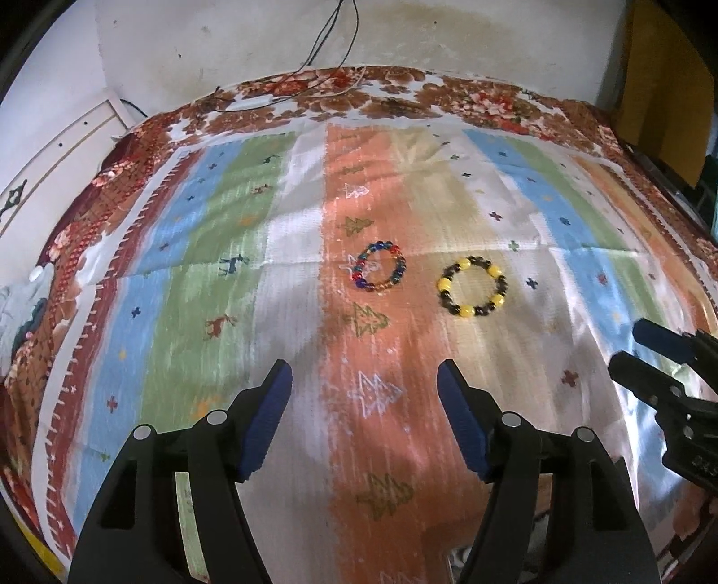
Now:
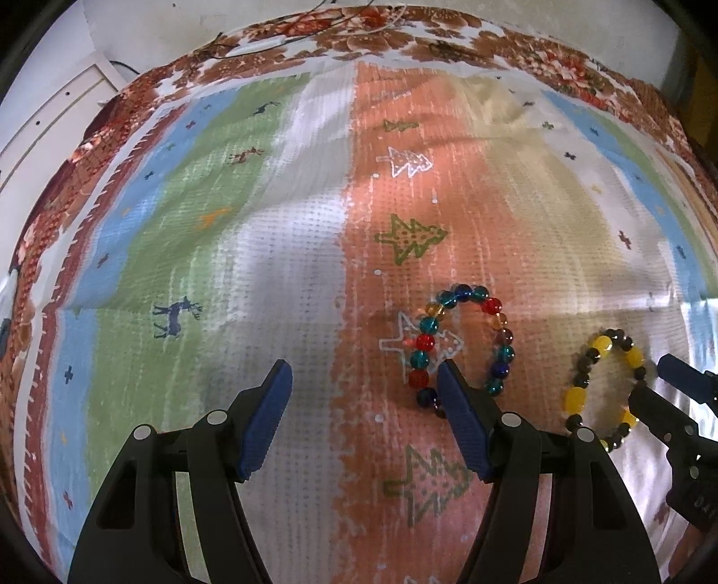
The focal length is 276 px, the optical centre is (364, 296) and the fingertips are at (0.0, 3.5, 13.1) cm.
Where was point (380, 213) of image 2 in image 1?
[340, 215]
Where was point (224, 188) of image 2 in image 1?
[252, 206]
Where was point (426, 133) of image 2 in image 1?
[368, 173]
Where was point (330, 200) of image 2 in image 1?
[314, 210]
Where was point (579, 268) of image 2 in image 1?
[449, 231]
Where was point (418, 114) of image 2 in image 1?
[364, 161]
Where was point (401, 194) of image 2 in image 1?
[351, 206]
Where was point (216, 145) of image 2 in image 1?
[239, 181]
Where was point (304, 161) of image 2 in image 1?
[298, 192]
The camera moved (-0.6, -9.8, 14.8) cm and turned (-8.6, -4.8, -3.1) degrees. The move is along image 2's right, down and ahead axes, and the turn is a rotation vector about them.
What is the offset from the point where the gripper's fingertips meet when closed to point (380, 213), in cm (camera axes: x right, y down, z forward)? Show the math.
In image 1: (340, 215)
Lens distortion: small
Corrected for the turn = (340, 215) rotated by (8.6, 4.8, 3.1) degrees = (368, 167)
Parallax in y = 167 - 213 = -46 px
Pixels from centre = 167 - 296 = -129 px
Depth = (focal length × move down - pixels from centre × move ahead) / parallax = (276 × (-9.8) - (-129) × 14.8) / (-46) = (-2704.8 - (-1909.2)) / (-46) = -795.6 / (-46) = 17.3 cm
Right of the camera ≈ 1.1 cm
Down from the camera ≈ -5.3 cm
From the fingertips = (right, down, depth) - fingertips = (1.1, -5.3, 17.3) - (0.0, 3.5, 13.1) = (1.1, -8.8, 4.2) cm
If I closed now, would that point be between the fingertips? no
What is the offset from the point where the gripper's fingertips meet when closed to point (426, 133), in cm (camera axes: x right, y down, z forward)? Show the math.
In image 1: (368, 173)
Lens distortion: too large to triangulate
Depth ≈ 21.2 cm
Right of the camera ≈ 5.6 cm
Down from the camera ≈ -14.6 cm
From the fingertips = (right, down, depth) - fingertips = (5.6, -14.6, 21.2) - (0.0, 3.5, 13.1) = (5.6, -18.1, 8.1) cm
If I closed now, would that point be between the fingertips? no
